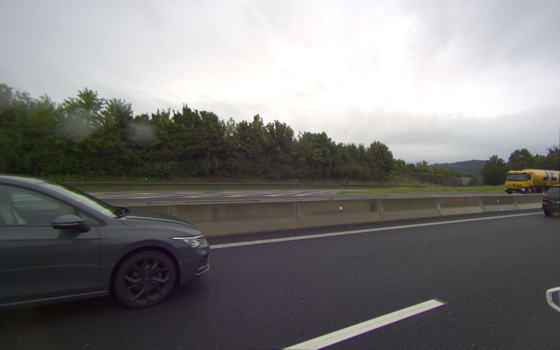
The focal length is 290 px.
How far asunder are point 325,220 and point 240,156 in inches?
1582

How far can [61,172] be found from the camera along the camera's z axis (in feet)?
107

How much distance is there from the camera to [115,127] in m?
37.9

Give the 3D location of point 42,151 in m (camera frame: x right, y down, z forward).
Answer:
(-26.31, -2.69, 31.57)

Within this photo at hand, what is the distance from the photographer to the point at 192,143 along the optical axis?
41.4 m

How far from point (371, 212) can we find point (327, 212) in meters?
1.94

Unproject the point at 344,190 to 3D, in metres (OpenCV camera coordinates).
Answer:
(6.79, 1.43, 31.59)

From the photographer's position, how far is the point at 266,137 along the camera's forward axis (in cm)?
5260

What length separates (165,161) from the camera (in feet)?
130

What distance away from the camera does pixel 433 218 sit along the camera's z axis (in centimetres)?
1095

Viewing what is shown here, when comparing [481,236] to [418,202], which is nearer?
[481,236]

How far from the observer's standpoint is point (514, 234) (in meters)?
7.96

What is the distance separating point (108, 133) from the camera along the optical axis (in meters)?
37.5

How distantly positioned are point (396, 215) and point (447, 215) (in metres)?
2.70

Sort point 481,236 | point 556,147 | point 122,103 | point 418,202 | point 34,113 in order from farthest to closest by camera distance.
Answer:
1. point 556,147
2. point 122,103
3. point 34,113
4. point 418,202
5. point 481,236

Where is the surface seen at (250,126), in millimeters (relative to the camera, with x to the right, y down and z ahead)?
(-5451, -8523, 50027)

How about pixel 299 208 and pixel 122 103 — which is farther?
pixel 122 103

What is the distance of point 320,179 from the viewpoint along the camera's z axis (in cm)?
5874

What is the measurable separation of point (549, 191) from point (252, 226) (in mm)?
13238

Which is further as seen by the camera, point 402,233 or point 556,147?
point 556,147

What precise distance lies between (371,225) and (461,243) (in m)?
2.57

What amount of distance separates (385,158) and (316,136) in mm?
24435

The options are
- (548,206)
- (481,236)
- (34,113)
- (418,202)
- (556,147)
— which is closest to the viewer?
(481,236)
